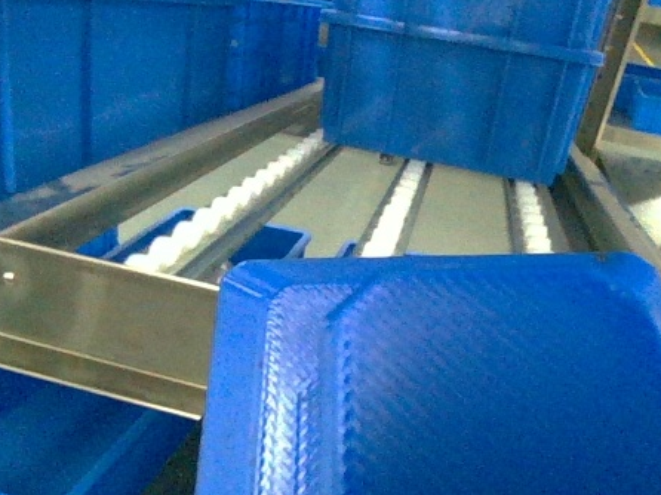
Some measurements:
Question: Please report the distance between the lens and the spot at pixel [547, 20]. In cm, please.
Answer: Looks like 69.2 centimetres.

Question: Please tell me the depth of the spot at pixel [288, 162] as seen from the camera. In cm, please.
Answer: Around 72.1 centimetres.

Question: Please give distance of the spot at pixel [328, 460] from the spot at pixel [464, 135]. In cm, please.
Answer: The distance is about 74.5 centimetres.

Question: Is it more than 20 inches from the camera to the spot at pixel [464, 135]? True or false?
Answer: True

